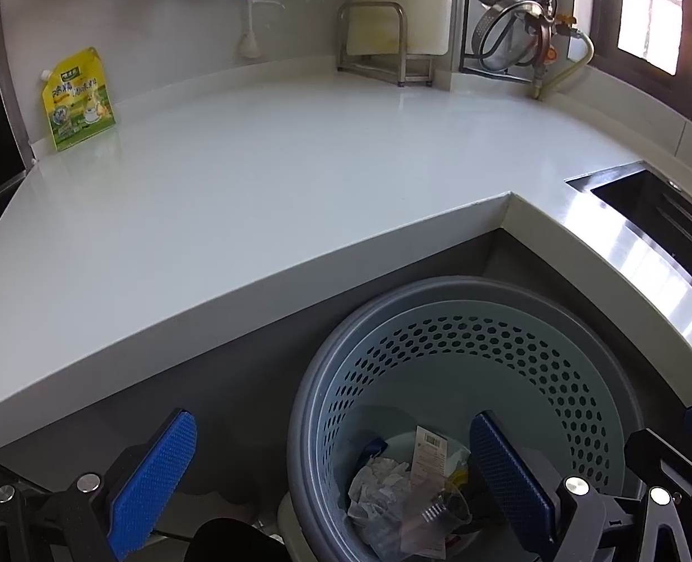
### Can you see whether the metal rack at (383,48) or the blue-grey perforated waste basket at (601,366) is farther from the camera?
the metal rack

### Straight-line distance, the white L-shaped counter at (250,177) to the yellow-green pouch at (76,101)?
approx. 49.0 cm

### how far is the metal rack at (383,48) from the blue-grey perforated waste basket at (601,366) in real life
approx. 60.6 cm

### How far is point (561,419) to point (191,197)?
approx. 37.6 cm

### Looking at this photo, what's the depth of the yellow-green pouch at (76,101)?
approx. 40.2 cm

